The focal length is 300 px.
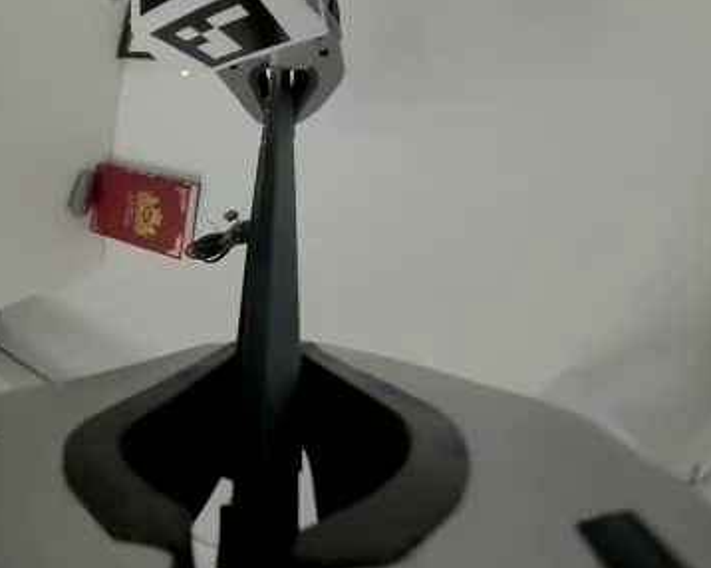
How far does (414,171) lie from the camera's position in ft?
1.929

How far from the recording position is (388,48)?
0.483 metres

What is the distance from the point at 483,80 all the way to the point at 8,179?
95.1cm

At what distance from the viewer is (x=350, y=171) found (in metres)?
0.583

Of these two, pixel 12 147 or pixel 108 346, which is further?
pixel 108 346

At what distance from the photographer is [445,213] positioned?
2.051 ft

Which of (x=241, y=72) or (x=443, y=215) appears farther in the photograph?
(x=443, y=215)

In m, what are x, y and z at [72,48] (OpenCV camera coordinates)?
(-0.547, -0.443, 0.296)

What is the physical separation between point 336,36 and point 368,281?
21.48 inches

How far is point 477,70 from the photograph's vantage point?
1.668ft

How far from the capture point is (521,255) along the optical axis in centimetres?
66.7

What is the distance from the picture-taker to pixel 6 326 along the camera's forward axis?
0.739m

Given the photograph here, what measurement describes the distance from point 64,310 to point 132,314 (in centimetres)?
30.3

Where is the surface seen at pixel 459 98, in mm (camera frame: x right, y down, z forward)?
(227, -351, 531)

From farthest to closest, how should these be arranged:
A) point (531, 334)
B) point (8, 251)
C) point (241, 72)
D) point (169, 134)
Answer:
point (531, 334), point (169, 134), point (8, 251), point (241, 72)

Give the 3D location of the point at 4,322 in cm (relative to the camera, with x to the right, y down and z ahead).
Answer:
(-135.6, 28.1, 73.3)

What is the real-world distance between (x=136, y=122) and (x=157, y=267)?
37.9 cm

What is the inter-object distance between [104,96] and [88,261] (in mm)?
434

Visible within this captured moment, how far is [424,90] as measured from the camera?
0.522 meters

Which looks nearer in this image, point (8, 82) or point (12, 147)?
point (8, 82)

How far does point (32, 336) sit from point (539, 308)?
1615mm

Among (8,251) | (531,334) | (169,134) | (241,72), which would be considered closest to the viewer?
(241,72)

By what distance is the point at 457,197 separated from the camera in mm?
613
